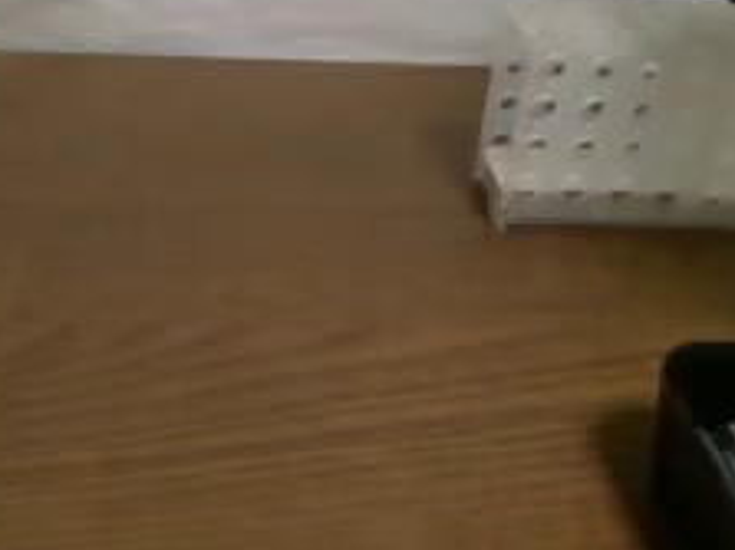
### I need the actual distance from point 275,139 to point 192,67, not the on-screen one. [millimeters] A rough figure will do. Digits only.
98

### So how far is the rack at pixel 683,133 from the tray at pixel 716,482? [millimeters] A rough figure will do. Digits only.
209

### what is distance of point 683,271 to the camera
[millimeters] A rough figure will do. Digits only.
485

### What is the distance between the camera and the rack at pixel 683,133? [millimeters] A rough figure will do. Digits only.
488

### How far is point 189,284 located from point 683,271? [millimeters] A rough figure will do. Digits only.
217

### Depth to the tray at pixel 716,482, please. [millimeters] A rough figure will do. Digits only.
323

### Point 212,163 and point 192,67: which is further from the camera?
point 192,67

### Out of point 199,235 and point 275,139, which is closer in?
point 199,235

